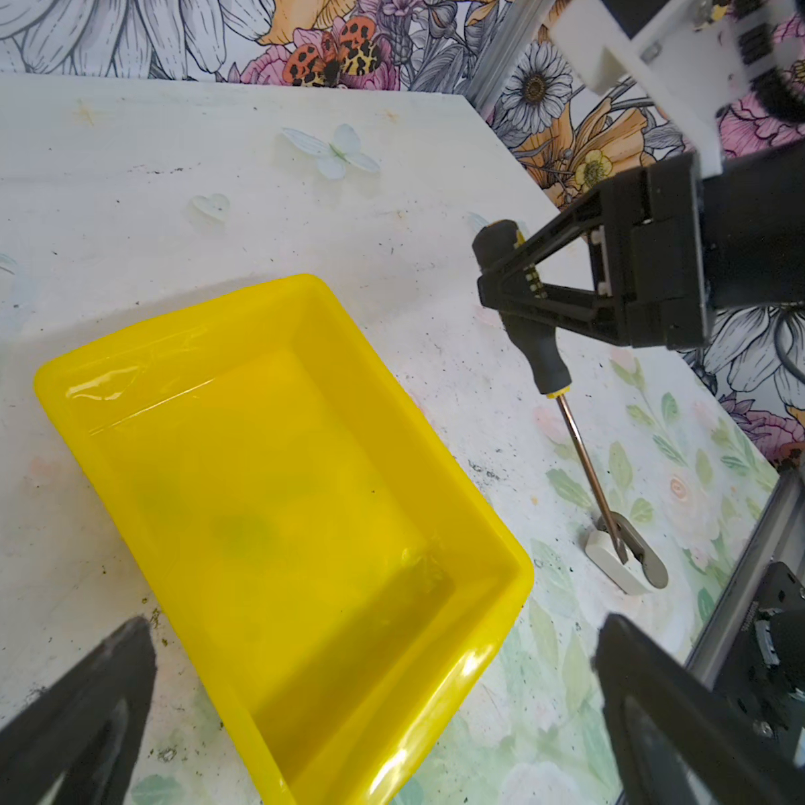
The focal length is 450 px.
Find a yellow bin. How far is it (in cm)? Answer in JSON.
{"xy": [338, 574], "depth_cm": 29.9}
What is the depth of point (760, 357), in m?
0.609
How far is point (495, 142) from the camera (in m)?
0.716
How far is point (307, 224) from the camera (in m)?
0.457
